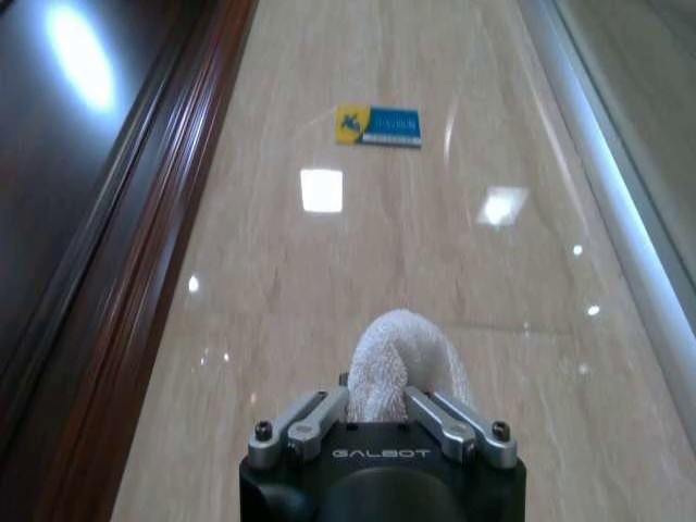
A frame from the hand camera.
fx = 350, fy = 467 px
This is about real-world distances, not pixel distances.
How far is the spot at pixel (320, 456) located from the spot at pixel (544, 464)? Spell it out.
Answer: Thirty-three centimetres
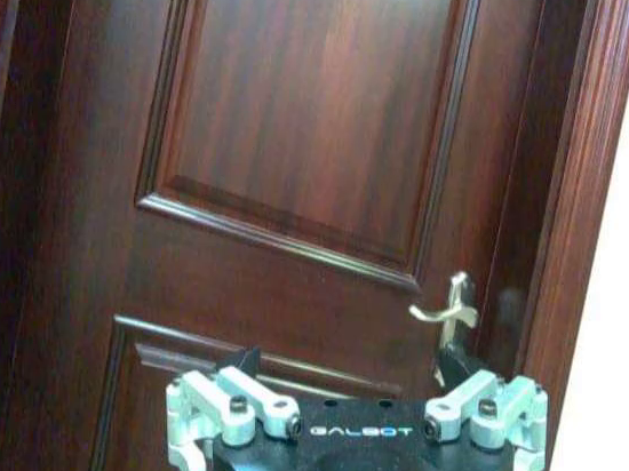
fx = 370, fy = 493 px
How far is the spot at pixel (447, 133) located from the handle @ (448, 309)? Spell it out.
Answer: Twenty-three centimetres
